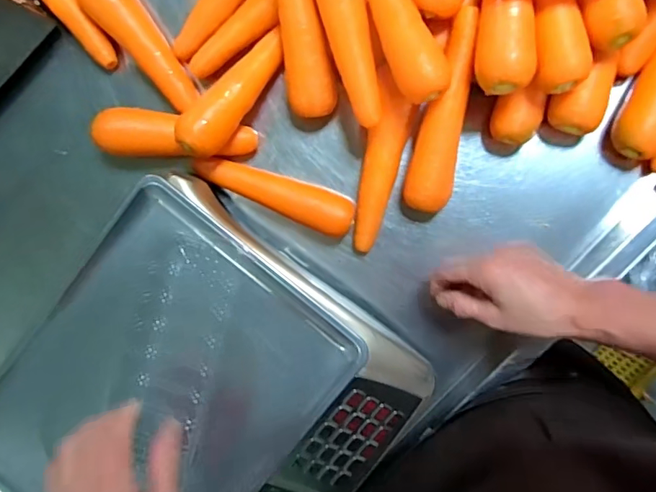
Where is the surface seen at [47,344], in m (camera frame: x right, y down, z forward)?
(-0.239, 0.084, 0.425)

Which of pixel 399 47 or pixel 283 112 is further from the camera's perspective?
pixel 283 112

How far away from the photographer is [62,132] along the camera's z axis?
0.533m

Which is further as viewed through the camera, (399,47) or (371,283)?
(371,283)

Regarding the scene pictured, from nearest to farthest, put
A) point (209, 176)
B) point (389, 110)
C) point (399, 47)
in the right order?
point (399, 47) → point (389, 110) → point (209, 176)

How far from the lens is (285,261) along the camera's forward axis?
473 millimetres

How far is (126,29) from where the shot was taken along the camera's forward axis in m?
0.484

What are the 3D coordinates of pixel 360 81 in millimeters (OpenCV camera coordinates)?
(29, -146, 434)

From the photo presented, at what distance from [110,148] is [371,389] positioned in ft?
1.131

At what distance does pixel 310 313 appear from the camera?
1.384 ft

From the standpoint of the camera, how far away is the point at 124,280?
0.424 meters

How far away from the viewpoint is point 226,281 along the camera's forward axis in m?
0.420

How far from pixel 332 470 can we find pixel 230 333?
0.585 ft

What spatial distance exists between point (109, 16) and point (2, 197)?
0.237m

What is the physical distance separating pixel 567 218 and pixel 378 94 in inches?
9.34

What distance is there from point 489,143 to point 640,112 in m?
0.136

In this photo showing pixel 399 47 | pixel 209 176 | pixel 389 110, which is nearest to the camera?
pixel 399 47

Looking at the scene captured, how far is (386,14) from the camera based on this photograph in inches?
16.35

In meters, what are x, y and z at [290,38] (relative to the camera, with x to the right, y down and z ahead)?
(-0.035, -0.194, 0.458)

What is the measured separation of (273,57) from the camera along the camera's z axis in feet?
1.575

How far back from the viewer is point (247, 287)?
1.375 ft

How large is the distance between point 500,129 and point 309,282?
0.231 meters
